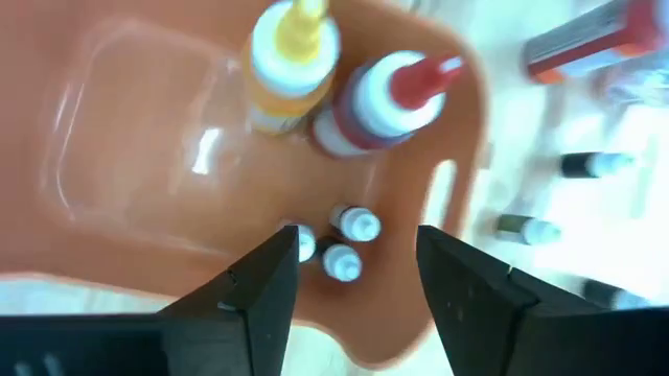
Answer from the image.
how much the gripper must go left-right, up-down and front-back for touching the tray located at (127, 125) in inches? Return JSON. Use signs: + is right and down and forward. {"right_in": -4.8, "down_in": -0.9, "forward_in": 3.4}
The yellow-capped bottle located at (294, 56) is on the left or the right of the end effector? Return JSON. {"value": "left"}
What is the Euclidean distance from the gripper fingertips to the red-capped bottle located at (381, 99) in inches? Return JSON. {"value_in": 1.9}
